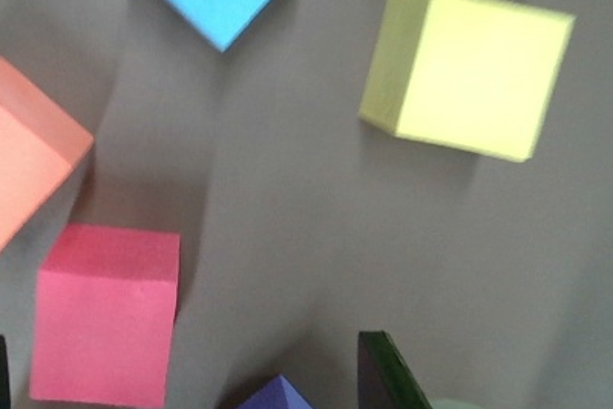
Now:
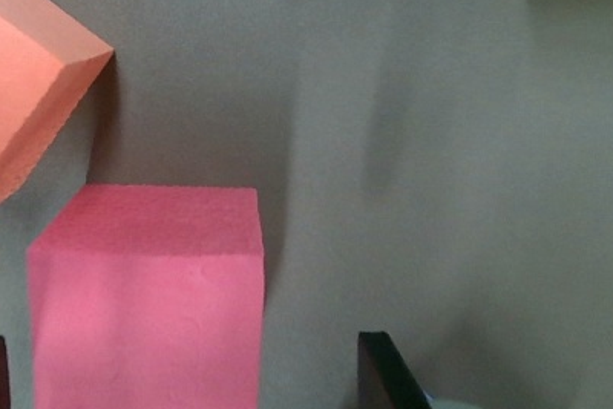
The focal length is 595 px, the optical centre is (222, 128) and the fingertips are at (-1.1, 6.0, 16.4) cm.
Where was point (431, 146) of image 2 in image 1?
[293, 215]
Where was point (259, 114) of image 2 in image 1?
[186, 185]
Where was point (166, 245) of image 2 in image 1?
[120, 272]
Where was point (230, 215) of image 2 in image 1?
[161, 253]
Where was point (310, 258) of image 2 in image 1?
[212, 281]
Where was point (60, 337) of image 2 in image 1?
[52, 324]
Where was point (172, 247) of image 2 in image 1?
[124, 273]
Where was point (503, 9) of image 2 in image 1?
[342, 136]
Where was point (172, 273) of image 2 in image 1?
[123, 289]
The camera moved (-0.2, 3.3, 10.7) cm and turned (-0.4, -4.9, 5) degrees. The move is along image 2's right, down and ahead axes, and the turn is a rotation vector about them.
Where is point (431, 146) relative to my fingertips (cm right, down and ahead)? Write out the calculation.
Same point in image 1: (293, 215)
Lens distortion: small
Without the rotation = (293, 215) rotated by (0.4, 4.9, -5) degrees = (352, 203)
Shift in x = 352 − 431 = -79 px
Pixels from centre = 352 − 222 = 130 px
Depth = (focal length × move right − pixels from centre × move ahead) ÷ shift = (595 × (-0.2) − 130 × 10.7) ÷ (-79) = (-119 − 1391) ÷ (-79) = -1510 ÷ (-79) = 19.1 cm
Right of the camera = (x − centre x) × depth ÷ focal length = (431 − 222) × 19.1 ÷ 595 = 6.7 cm
Down from the camera = (y − centre y) × depth ÷ focal length = (146 − 128) × 19.1 ÷ 595 = 0.6 cm
Offset = (right, down, depth) − fingertips = (6.7, 0.6, 19.1) − (-1.1, 6.0, 16.4) = (7.8, -5.4, 2.7) cm
Would the fingertips close on that exact spot? no
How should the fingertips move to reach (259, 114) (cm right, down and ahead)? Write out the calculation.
Same point in image 1: (186, 185)
Lens distortion: small
Without the rotation = (186, 185) rotated by (0.4, 4.9, -5) degrees = (242, 181)
Shift in y = 181 − 114 = 67 px
Pixels from centre = 181 − 128 = 53 px
Depth = (focal length × move down − pixels from centre × move ahead) ÷ shift = (595 × 3.3 − 53 × 10.7) ÷ 67 = (1963.5 − 567.1) ÷ 67 = 1396.4 ÷ 67 = 20.8 cm
Right of the camera = (x − centre x) × depth ÷ focal length = (259 − 222) × 20.8 ÷ 595 = 1.3 cm
Down from the camera = (y − centre y) × depth ÷ focal length = (114 − 128) × 20.8 ÷ 595 = -0.5 cm
Offset = (right, down, depth) − fingertips = (1.3, -0.5, 20.8) − (-1.1, 6.0, 16.4) = (2.4, -6.5, 4.4) cm
Would the fingertips close on that exact spot? no
